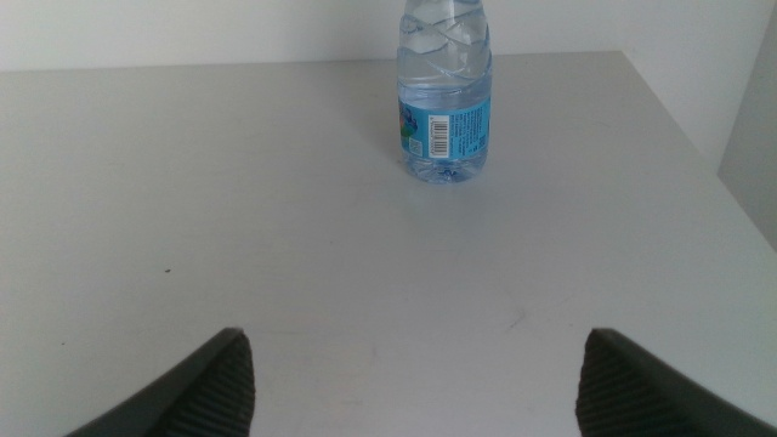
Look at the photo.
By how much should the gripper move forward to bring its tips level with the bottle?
Close to 27.5 cm.
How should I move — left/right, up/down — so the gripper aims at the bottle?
It needs 3.0 cm to the right and 2.7 cm up.
